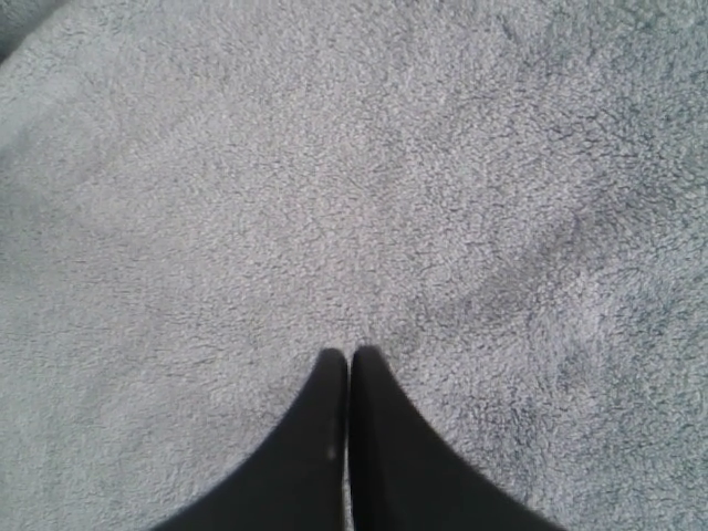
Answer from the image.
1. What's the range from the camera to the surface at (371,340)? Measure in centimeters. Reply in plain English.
Estimated at 18.1 centimeters.
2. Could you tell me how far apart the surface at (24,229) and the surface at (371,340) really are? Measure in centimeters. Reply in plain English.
That's roughly 15.1 centimeters.
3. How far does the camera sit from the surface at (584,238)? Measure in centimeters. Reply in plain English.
Maybe 15.9 centimeters.
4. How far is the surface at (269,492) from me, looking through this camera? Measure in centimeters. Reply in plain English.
About 6.6 centimeters from the camera.
